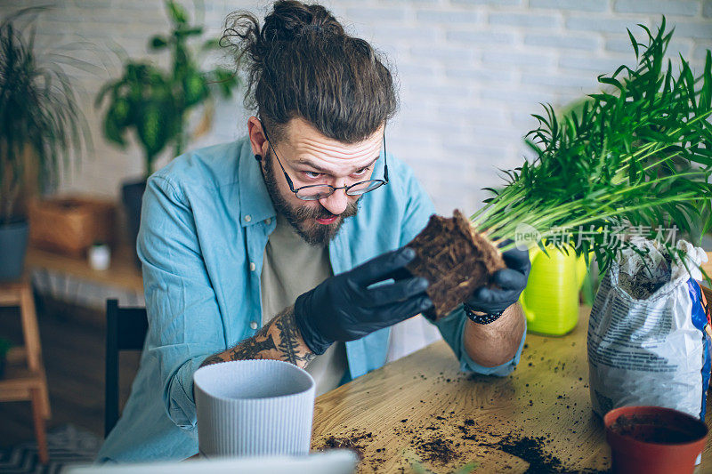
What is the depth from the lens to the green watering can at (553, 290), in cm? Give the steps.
Opposite edges: (562, 248), (547, 336)
Actual size parallel to the image plane ≈ 20.6 cm
Size in pixels = √((562 - 547)² + (336 - 248)²) = 89 px
Focal length ≈ 610 px
Depth = focal length × actual size / size in pixels = 610 × 20.6 / 89 = 141.2 cm
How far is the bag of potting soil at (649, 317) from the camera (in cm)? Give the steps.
Opposite edges: (639, 237), (639, 405)
Actual size parallel to the image plane ≈ 26.3 cm
Size in pixels = 405 - 237 = 168 px
Depth = focal length × actual size / size in pixels = 610 × 26.3 / 168 = 95.5 cm
